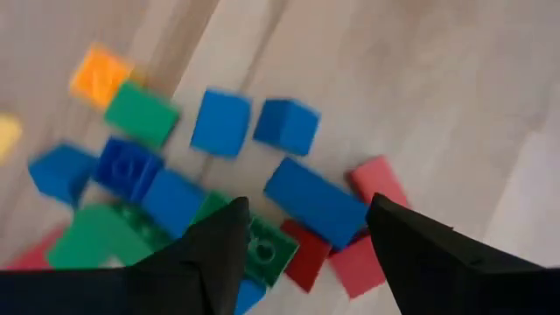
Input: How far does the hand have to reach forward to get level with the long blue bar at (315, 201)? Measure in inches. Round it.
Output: 2 inches.
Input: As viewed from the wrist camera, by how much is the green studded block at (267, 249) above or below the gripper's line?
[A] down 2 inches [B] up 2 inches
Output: [A]
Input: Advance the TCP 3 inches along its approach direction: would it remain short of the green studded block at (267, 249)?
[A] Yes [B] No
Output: [B]
